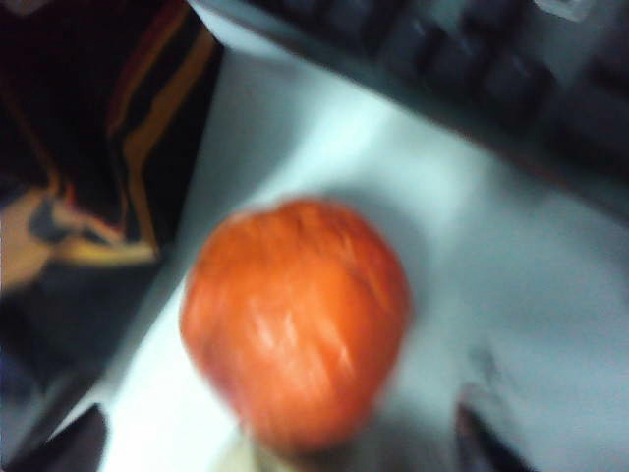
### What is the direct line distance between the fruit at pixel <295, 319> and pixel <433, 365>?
Just about 72 mm.

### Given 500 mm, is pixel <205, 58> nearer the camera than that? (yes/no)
yes

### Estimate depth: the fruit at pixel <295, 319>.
I'd estimate 128 mm.

